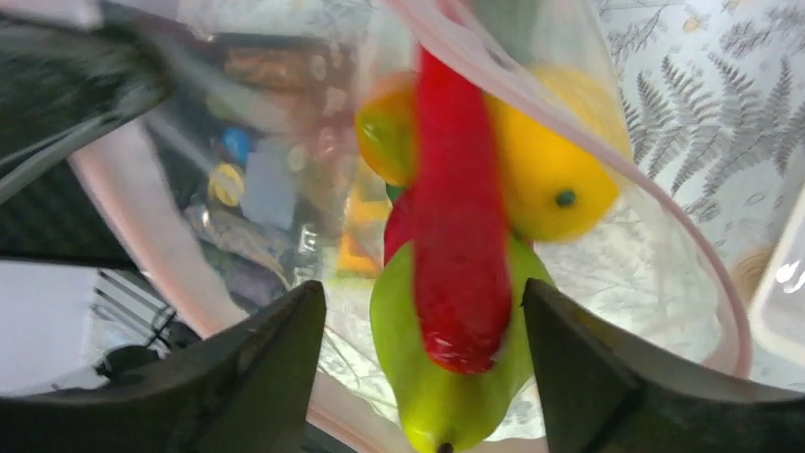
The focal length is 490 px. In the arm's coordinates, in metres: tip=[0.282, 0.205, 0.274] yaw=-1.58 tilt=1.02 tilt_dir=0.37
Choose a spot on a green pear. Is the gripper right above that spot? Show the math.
Green pear: at (438, 383)
Going straight down, the gripper lands at: (423, 290)
Gap right in the image ≈ 0.012 m
Gap up in the image ≈ -0.024 m
Image right, in the arm's axes = (cos(yaw), sin(yaw)) = (cos(-1.58), sin(-1.58)) = (-0.009, -1.000)
Image up, in the arm's axes = (-sin(yaw), cos(yaw)) = (1.000, -0.009)
Move = gap right × image right + gap up × image up = 0.012 × (-0.009, -1.000) + (-0.024) × (1.000, -0.009) = (-0.024, -0.012) m
Target = tip + move = (0.282, 0.205) + (-0.024, -0.012) = (0.258, 0.193) m
Length of the move = √((-0.024)² + (-0.012)²) = 0.027 m
Lined up (within 0.02 m)? 0.027 ≥ 0.02, so no
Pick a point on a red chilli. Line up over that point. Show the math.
Red chilli: at (456, 237)
Going straight down, the gripper lands at: (423, 290)
Gap right in the image ≈ 0.014 m
Gap up in the image ≈ 0.016 m
Image right, in the arm's axes = (cos(yaw), sin(yaw)) = (cos(-1.58), sin(-1.58)) = (-0.009, -1.000)
Image up, in the arm's axes = (-sin(yaw), cos(yaw)) = (1.000, -0.009)
Move = gap right × image right + gap up × image up = 0.014 × (-0.009, -1.000) + 0.016 × (1.000, -0.009) = (0.016, -0.014) m
Target = tip + move = (0.282, 0.205) + (0.016, -0.014) = (0.298, 0.191) m
Length of the move = √(0.016² + (-0.014)²) = 0.021 m
Lined up already (within 0.02 m)? 0.021 ≥ 0.02, so no
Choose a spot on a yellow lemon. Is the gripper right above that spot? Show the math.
Yellow lemon: at (558, 174)
Going straight down, the gripper lands at: (423, 290)
Gap right in the image ≈ 0.034 m
Gap up in the image ≈ 0.037 m
Image right, in the arm's axes = (cos(yaw), sin(yaw)) = (cos(-1.58), sin(-1.58)) = (-0.009, -1.000)
Image up, in the arm's axes = (-sin(yaw), cos(yaw)) = (1.000, -0.009)
Move = gap right × image right + gap up × image up = 0.034 × (-0.009, -1.000) + 0.037 × (1.000, -0.009) = (0.037, -0.034) m
Target = tip + move = (0.282, 0.205) + (0.037, -0.034) = (0.319, 0.171) m
Length of the move = √(0.037² + (-0.034)²) = 0.050 m
Lined up (within 0.02 m)? 0.050 ≥ 0.02, so no
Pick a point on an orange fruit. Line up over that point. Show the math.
Orange fruit: at (387, 129)
Going straight down, the gripper lands at: (423, 290)
Gap right in the image ≈ -0.024 m
Gap up in the image ≈ 0.056 m
Image right, in the arm's axes = (cos(yaw), sin(yaw)) = (cos(-1.58), sin(-1.58)) = (-0.009, -1.000)
Image up, in the arm's axes = (-sin(yaw), cos(yaw)) = (1.000, -0.009)
Move = gap right × image right + gap up × image up = -0.024 × (-0.009, -1.000) + 0.056 × (1.000, -0.009) = (0.056, 0.023) m
Target = tip + move = (0.282, 0.205) + (0.056, 0.023) = (0.338, 0.228) m
Length of the move = √(0.056² + 0.023²) = 0.061 m
Lined up already (within 0.02 m)? 0.061 ≥ 0.02, so no
